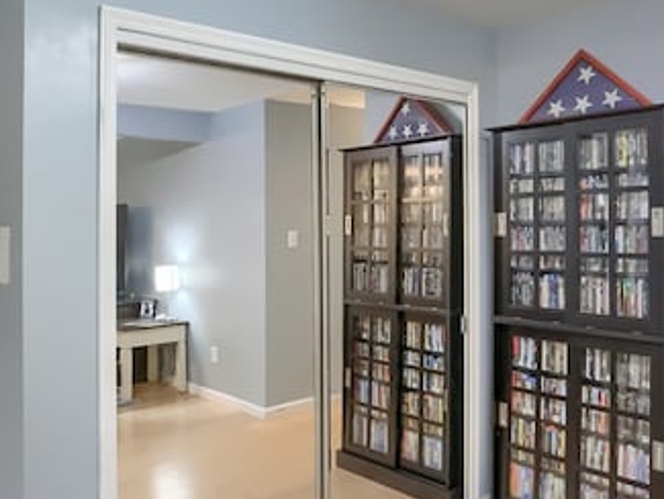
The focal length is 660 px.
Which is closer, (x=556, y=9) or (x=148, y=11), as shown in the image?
(x=148, y=11)

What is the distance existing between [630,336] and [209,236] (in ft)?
5.93

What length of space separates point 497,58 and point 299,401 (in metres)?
1.96

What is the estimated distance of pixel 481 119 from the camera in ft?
10.7

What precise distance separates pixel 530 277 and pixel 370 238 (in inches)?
30.5

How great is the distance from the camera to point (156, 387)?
2794mm

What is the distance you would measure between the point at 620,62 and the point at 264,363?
2139 millimetres

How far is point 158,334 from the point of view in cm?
277

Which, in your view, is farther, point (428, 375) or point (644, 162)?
point (428, 375)

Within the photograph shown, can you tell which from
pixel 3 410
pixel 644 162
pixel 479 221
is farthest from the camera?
pixel 479 221

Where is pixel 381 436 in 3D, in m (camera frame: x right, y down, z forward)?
(0.24, 0.97, 3.58)

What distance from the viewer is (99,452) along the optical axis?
199 centimetres

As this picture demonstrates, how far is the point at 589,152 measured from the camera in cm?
287

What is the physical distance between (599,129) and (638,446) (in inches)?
49.9

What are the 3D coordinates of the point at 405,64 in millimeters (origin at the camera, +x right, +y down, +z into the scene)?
(318, -819, 2905)

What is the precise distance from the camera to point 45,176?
6.05ft

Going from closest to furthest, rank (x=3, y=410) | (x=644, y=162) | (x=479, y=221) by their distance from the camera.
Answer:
1. (x=3, y=410)
2. (x=644, y=162)
3. (x=479, y=221)

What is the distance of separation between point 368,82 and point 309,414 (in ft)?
5.02

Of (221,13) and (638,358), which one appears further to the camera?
(638,358)

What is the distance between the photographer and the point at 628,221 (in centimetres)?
277

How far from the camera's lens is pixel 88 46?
191 centimetres

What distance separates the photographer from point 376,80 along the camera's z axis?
2.78 metres

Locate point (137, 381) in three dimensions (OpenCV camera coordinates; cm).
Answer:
(-78, 52, 263)
